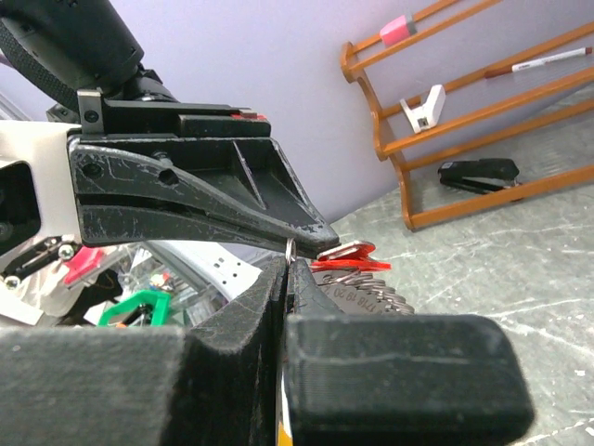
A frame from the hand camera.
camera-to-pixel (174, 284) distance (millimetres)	963
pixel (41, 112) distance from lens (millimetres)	634
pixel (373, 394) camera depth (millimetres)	30
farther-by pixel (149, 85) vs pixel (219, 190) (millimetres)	81
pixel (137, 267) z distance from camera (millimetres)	1043
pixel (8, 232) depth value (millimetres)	168
